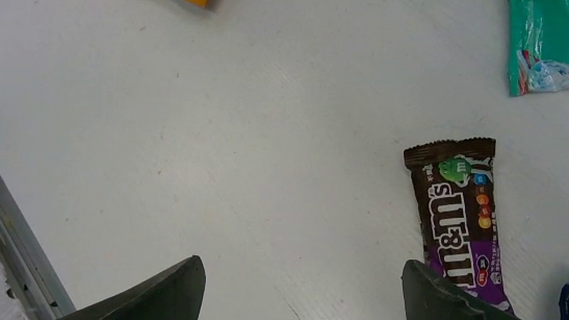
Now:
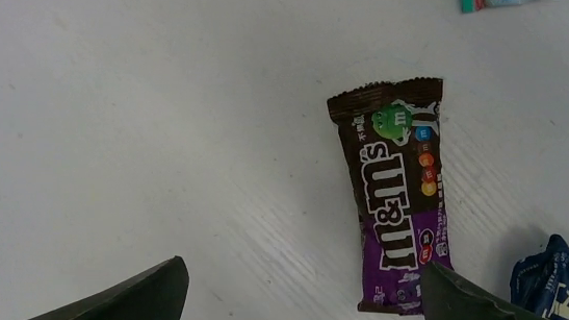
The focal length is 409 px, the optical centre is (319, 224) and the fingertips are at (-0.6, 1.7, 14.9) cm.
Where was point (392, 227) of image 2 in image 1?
[453, 250]
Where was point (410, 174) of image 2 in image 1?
[469, 209]
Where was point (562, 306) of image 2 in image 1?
out of view
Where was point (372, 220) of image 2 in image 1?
[437, 245]
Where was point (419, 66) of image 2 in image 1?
[476, 132]
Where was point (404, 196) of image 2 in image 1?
[463, 226]
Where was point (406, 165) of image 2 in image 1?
[466, 202]
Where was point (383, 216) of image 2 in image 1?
[446, 241]
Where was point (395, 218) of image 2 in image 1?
[456, 243]
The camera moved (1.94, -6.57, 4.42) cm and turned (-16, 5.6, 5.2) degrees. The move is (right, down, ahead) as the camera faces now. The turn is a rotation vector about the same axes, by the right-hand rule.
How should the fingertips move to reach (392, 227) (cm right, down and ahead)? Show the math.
Same point in image 1: (453, 250)
Lens distortion: small
With the camera's turn undone = (453, 250) rotated by (16, -5.6, -5.2) degrees = (409, 125)
Disparity in y = 125 - 227 = -102 px
Pixels from centre = 125 - 224 = -99 px
Depth = (focal length * move down - pixels from centre * move ahead) / disparity = (409 * (-6.57) - (-99) * 4.42) / (-102) = (-2687.13 - (-437.58)) / (-102) = -2249.55 / (-102) = 22.1 cm
Right of the camera = (x - centre x) * depth / focal length = (392 - 319) * 22.1 / 409 = 3.9 cm
Down from the camera = (y - centre y) * depth / focal length = (227 - 224) * 22.1 / 409 = 0.2 cm
From the fingertips = (right, down, depth) - fingertips = (3.9, 0.2, 22.1) - (-0.6, 1.7, 14.9) = (4.5, -1.5, 7.2) cm
Between the fingers? no
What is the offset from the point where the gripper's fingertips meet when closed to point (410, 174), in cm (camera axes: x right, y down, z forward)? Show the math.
Same point in image 1: (469, 209)
Lens distortion: small
With the camera's turn undone = (469, 209) rotated by (16, -5.6, -5.2) degrees = (424, 80)
Disparity in y = 80 - 174 = -94 px
Pixels from centre = 80 - 224 = -144 px
Depth = (focal length * move down - pixels from centre * move ahead) / disparity = (409 * (-6.57) - (-144) * 4.42) / (-94) = (-2687.13 - (-636.48)) / (-94) = -2050.65 / (-94) = 21.8 cm
Right of the camera = (x - centre x) * depth / focal length = (410 - 319) * 21.8 / 409 = 4.9 cm
Down from the camera = (y - centre y) * depth / focal length = (174 - 224) * 21.8 / 409 = -2.7 cm
From the fingertips = (right, down, depth) - fingertips = (4.9, -2.7, 21.8) - (-0.6, 1.7, 14.9) = (5.5, -4.4, 6.9) cm
Between the fingers? no
